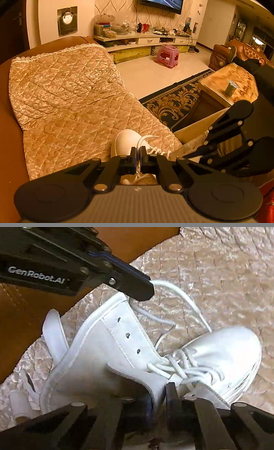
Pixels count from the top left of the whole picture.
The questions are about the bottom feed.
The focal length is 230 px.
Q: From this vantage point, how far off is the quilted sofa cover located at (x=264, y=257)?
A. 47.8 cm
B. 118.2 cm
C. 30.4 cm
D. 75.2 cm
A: A. 47.8 cm
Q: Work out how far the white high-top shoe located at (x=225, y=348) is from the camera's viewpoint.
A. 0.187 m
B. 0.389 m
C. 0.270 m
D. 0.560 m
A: C. 0.270 m
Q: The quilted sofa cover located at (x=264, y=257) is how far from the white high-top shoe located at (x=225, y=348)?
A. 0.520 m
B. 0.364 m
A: B. 0.364 m
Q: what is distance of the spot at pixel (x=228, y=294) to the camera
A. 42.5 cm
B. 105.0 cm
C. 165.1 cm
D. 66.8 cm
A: A. 42.5 cm
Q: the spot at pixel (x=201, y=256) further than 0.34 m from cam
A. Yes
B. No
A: A. Yes
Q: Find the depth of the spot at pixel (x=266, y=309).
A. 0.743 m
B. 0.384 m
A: B. 0.384 m
